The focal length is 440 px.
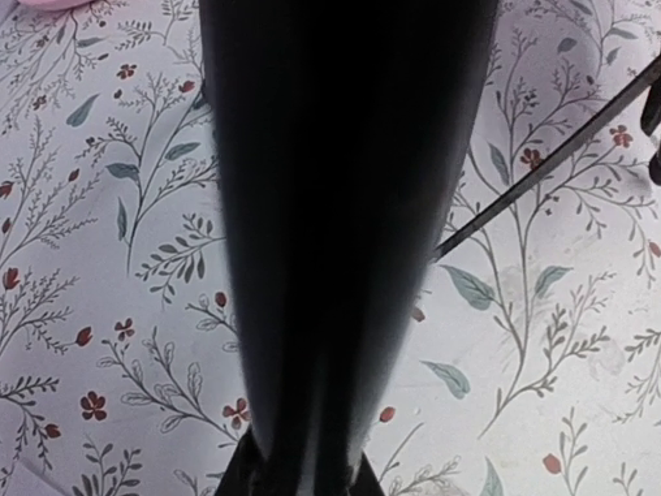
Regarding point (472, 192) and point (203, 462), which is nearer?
point (203, 462)

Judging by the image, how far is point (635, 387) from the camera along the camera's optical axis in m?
0.184

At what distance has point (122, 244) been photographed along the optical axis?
234mm

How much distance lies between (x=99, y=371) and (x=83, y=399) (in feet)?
0.059

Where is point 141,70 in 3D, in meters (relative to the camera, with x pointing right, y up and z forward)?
(-0.139, 0.130, 0.287)

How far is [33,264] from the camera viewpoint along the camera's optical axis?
9.16 inches

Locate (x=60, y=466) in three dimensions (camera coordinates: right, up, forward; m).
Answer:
(-0.141, -0.120, 0.187)

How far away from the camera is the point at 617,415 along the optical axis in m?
0.180

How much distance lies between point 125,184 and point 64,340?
101 millimetres

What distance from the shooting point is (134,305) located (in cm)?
22.0

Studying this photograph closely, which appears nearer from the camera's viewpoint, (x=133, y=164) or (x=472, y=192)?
(x=472, y=192)

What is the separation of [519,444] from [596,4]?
341mm

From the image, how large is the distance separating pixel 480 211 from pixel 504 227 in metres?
0.015

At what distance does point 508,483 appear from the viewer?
175mm

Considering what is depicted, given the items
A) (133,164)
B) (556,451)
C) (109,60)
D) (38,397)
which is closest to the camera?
(556,451)

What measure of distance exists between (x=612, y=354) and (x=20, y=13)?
58.9cm

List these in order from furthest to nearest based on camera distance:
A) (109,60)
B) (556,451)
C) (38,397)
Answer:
(109,60), (38,397), (556,451)

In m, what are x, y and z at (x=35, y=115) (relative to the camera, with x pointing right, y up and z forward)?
(-0.229, 0.101, 0.282)

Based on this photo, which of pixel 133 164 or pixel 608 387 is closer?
pixel 608 387

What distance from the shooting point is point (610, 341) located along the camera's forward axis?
19.5 cm

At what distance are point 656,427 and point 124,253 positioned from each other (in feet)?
0.996

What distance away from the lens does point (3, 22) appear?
34.9 centimetres

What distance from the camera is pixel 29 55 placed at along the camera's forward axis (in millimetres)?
315
